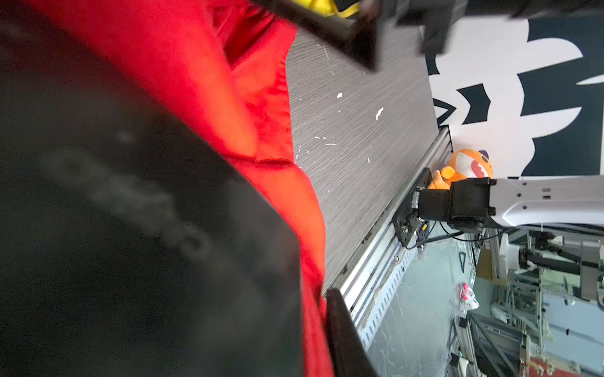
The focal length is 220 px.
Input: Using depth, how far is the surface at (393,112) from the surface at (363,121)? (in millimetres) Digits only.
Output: 109
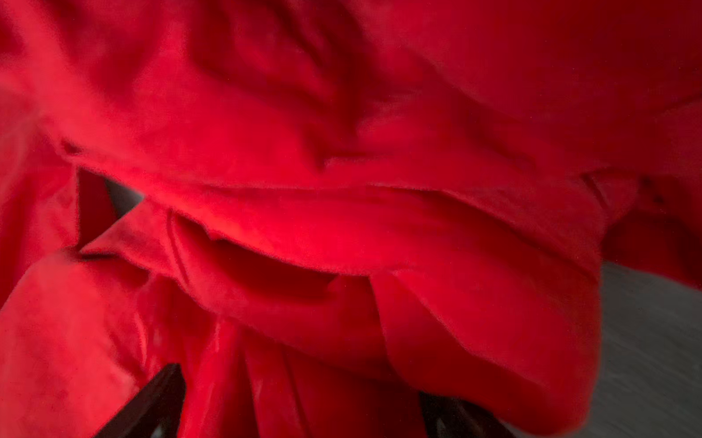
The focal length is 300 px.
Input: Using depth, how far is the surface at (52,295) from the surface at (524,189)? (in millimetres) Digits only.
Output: 199
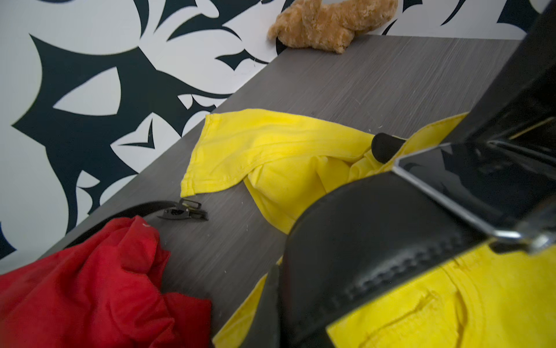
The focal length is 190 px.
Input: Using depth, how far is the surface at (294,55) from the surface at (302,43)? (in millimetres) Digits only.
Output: 41
